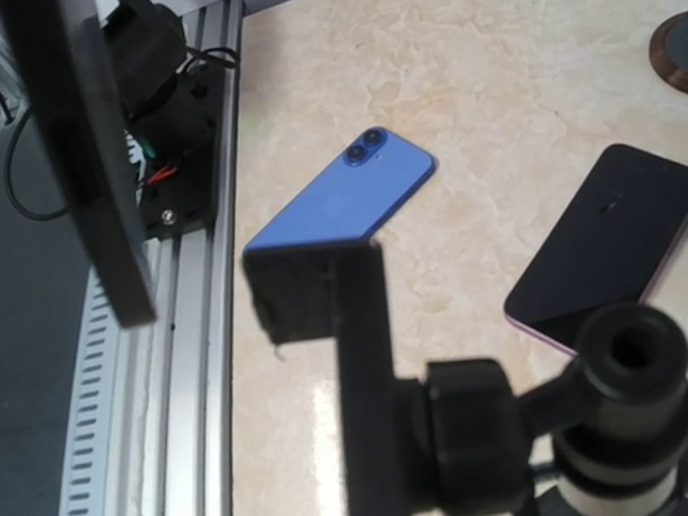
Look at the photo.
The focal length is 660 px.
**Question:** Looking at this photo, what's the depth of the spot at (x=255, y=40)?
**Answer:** 63.9 centimeters

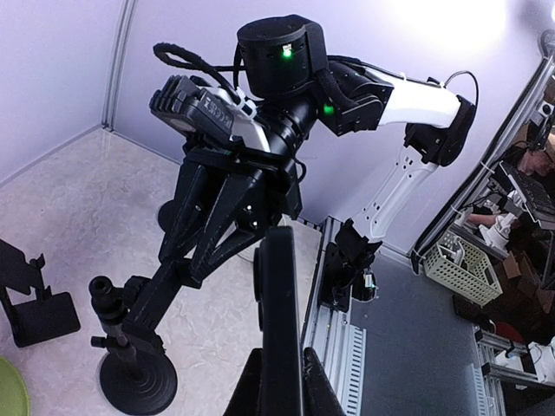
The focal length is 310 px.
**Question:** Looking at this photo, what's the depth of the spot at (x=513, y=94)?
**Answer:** 55.3 centimeters

